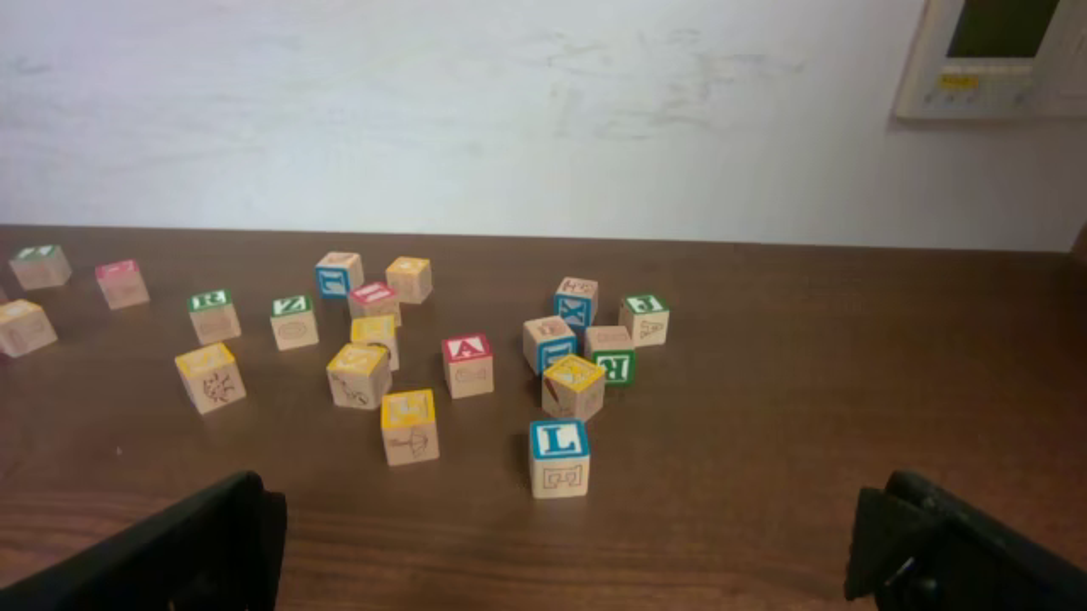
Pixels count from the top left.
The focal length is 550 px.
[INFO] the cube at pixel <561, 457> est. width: 3cm
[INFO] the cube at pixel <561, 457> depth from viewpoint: 29cm
